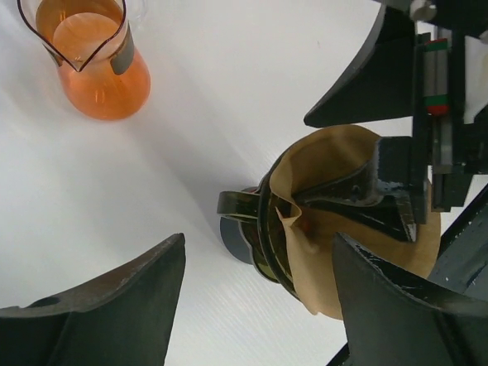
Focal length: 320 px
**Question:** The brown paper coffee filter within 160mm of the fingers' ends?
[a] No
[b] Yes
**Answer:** b

